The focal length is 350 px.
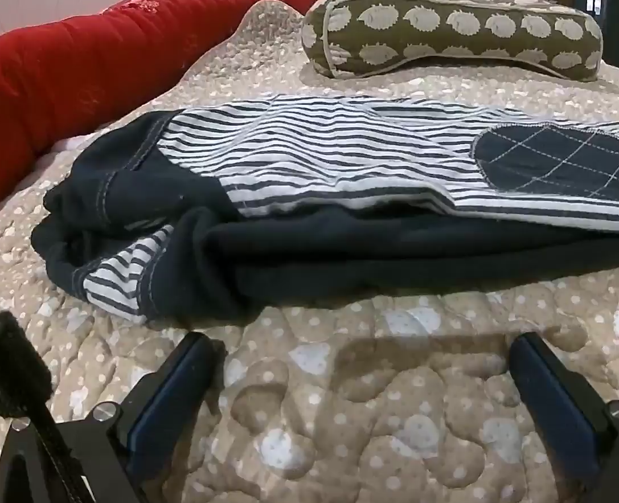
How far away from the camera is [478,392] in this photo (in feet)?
0.278

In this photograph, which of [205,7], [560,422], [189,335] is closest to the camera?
[560,422]

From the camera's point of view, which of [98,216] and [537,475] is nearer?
[537,475]

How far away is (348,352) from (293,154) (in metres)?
0.078

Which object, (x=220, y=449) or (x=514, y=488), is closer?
(x=514, y=488)

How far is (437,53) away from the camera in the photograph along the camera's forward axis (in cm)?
34.9

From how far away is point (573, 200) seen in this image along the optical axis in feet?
0.329

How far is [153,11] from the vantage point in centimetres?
37.4

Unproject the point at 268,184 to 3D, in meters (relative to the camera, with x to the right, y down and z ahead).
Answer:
(-0.014, -0.023, 0.119)

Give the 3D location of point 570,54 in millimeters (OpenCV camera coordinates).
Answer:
(322, -250, 297)

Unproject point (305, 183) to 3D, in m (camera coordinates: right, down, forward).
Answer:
(-0.002, -0.023, 0.118)

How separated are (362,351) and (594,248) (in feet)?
0.317

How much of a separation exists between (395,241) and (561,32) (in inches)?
16.65

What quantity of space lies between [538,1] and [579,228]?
507 millimetres

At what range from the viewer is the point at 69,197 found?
12.7cm

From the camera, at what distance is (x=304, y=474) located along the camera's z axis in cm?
7.8

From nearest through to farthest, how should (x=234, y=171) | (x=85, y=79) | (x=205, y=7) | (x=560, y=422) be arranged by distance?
1. (x=560, y=422)
2. (x=234, y=171)
3. (x=85, y=79)
4. (x=205, y=7)

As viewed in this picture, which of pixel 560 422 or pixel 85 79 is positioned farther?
pixel 85 79

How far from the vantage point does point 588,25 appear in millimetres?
269

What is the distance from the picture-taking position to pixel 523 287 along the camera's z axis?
0.356 ft

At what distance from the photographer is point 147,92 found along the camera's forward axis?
41.3 cm

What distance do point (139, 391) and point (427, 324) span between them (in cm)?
8.8

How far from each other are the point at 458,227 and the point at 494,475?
0.075 meters
